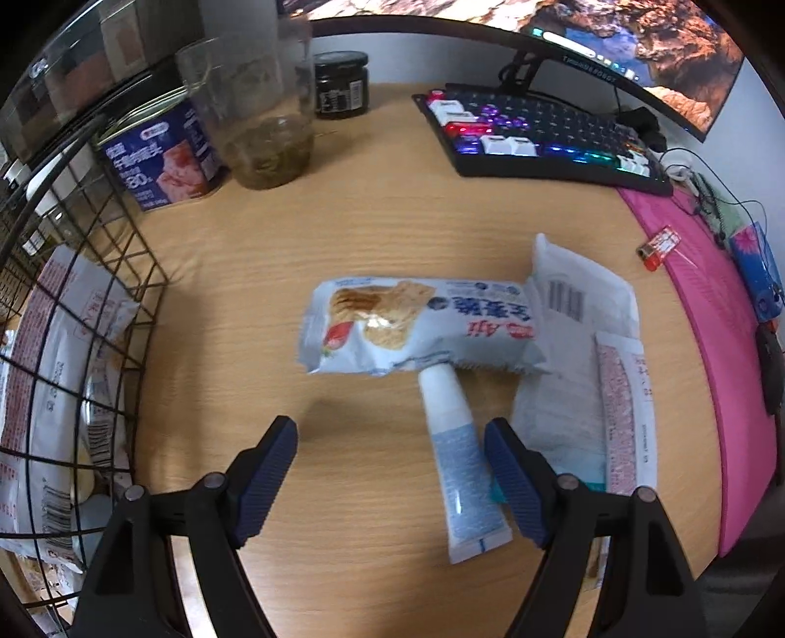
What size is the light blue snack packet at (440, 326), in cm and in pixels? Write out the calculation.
True size ≈ 10.0 cm
Edges: (300, 326), (535, 326)
Size in pixels = 535 - 300 = 235 px
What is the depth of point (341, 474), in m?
0.118
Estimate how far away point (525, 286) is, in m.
0.148
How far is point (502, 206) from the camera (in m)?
0.187
